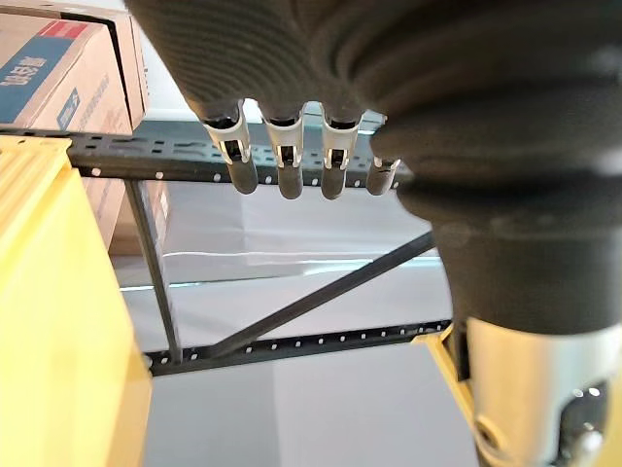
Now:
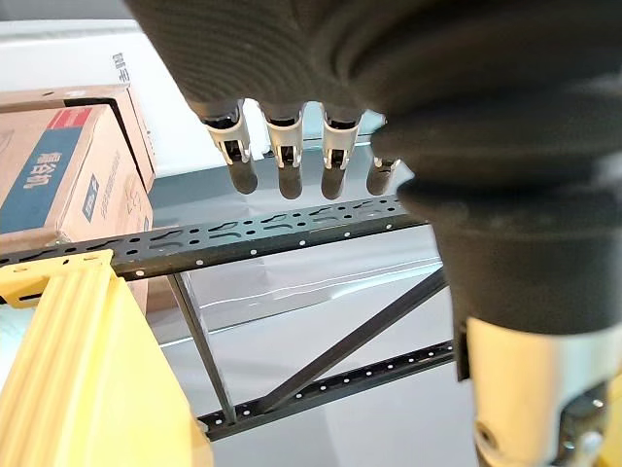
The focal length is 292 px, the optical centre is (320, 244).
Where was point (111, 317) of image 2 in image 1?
[55, 197]
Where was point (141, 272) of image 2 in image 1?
[98, 171]
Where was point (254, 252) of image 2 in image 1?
[217, 177]
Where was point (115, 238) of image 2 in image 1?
[77, 133]
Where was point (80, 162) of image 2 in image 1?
[63, 72]
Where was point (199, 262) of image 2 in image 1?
[159, 174]
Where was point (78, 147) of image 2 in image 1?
[64, 57]
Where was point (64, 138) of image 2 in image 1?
[52, 47]
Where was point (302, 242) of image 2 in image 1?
[268, 180]
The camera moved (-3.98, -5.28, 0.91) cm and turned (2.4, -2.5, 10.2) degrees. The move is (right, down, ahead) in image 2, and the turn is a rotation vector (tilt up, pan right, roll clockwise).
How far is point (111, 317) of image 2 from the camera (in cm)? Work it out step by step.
Match in image 1: (55, 197)
Lens distortion: small
With the camera's turn undone = (55, 197) rotated by (-2.4, 2.5, -10.2) degrees = (75, 255)
Disparity in y = 255 − 317 = -62 px
Pixels from centre = 255 − 244 = 11 px
Depth = (focal length × move down − pixels from centre × move ahead) ÷ disparity = (292 × (-5.28) − 11 × 0.91) ÷ (-62) = (-1541.76 − 10.01) ÷ (-62) = -1551.77 ÷ (-62) = 25.0 cm
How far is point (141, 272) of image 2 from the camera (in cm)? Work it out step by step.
Match in image 1: (98, 171)
Lens distortion: small
With the camera's turn undone = (98, 171) rotated by (-2.4, 2.5, -10.2) degrees = (111, 224)
Disparity in y = 224 − 272 = -48 px
Pixels from centre = 224 − 244 = -20 px
Depth = (focal length × move down − pixels from centre × move ahead) ÷ disparity = (292 × (-5.28) − (-20) × 0.91) ÷ (-48) = (-1541.76 − (-18.2)) ÷ (-48) = -1523.56 ÷ (-48) = 31.7 cm
